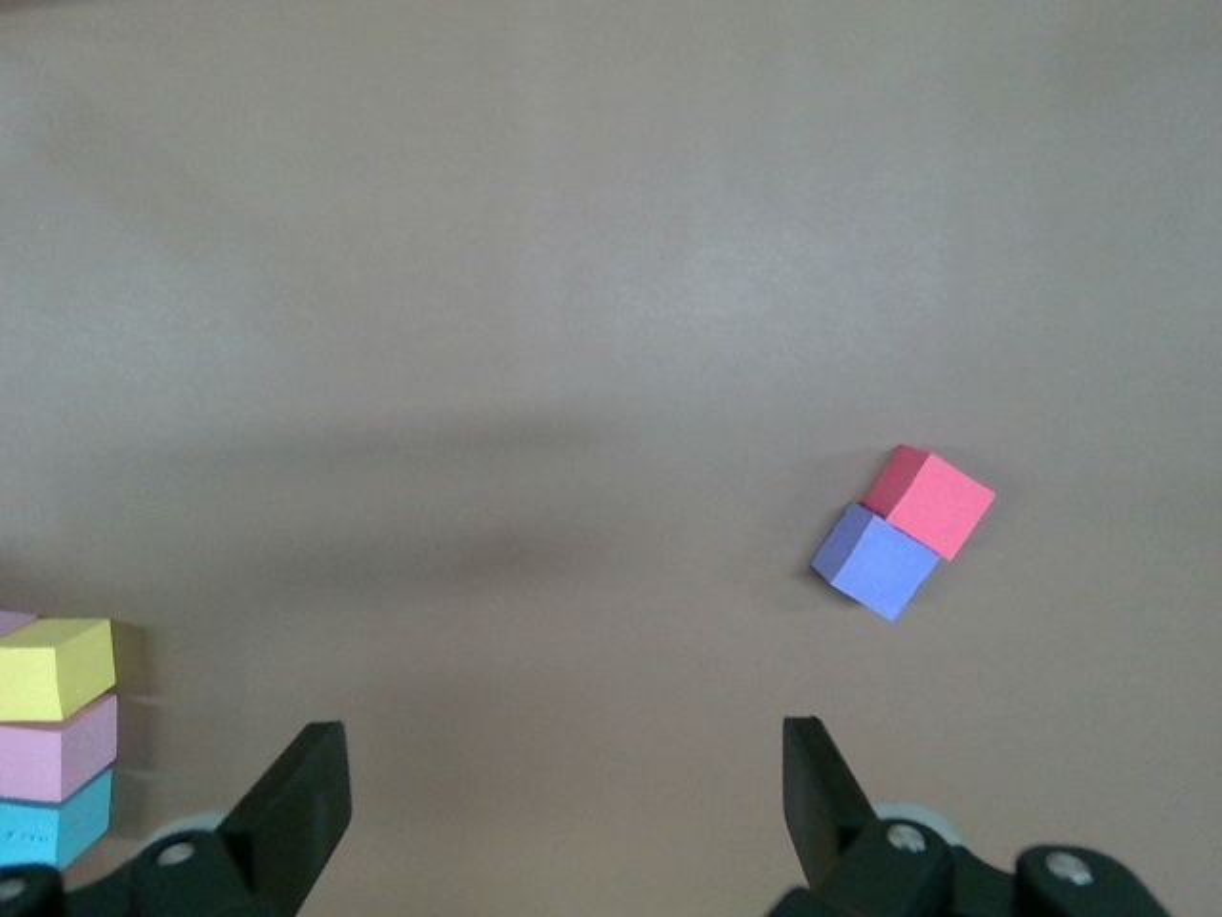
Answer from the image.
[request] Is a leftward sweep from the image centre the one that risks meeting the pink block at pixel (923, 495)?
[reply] No.
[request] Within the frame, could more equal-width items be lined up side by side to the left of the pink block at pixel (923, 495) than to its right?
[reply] Yes.
